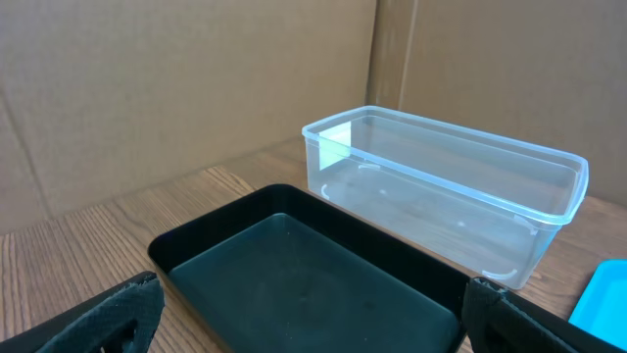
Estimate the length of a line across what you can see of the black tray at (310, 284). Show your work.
Actual size ≈ 29.0 cm
Edge pixels: (160, 269), (452, 268)
Size in pixels = √((452 - 160)² + (269 - 268)²) = 292 px
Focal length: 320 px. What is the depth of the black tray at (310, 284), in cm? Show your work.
Depth = focal length · actual size / size in pixels = 320 · 29.0 / 292 = 31.8 cm
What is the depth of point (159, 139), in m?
0.474
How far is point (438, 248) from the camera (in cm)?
36.4
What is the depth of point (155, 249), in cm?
31.7
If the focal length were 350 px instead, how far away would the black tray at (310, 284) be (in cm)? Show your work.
Depth = focal length · actual size / size in pixels = 350 · 29.0 / 292 = 34.8 cm
